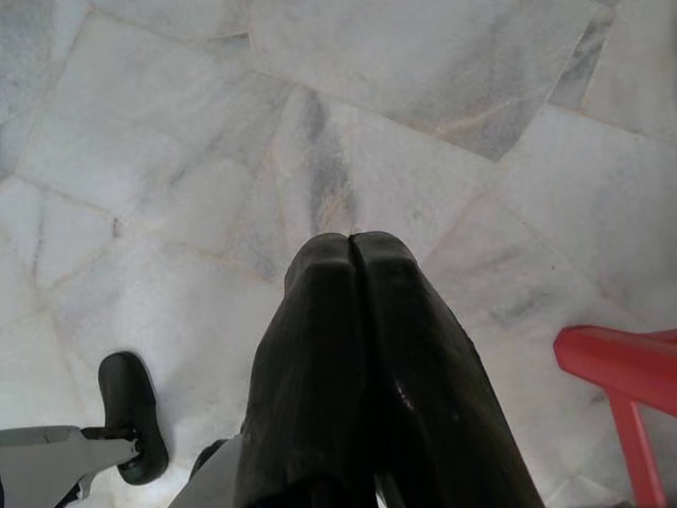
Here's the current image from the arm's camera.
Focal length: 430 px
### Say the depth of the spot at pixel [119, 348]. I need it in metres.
0.660

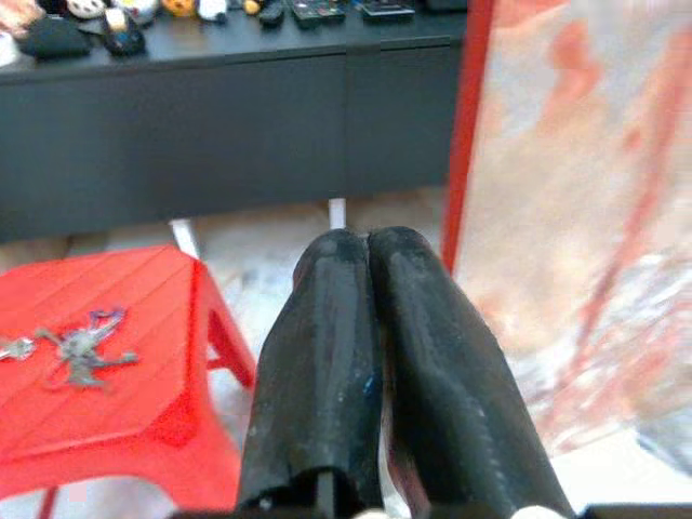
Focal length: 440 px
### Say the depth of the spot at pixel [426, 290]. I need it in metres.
0.067

